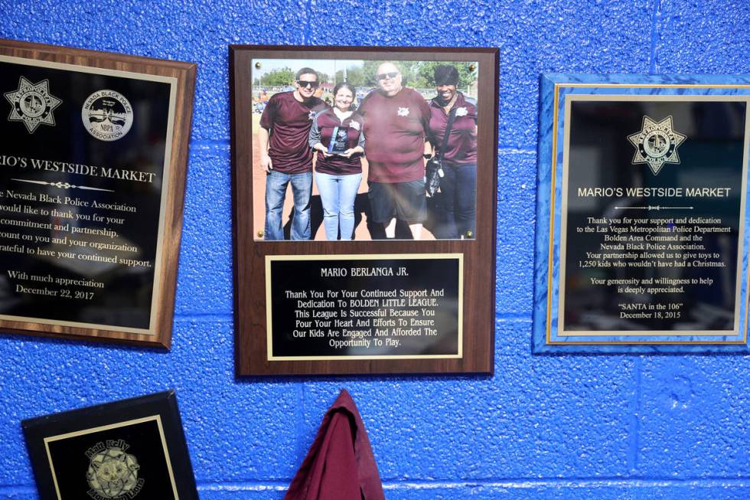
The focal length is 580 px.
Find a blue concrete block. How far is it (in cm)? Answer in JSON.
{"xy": [494, 420], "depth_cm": 69.9}
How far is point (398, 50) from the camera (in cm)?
65.8
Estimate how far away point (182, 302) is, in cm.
68.3
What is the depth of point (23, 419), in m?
0.69
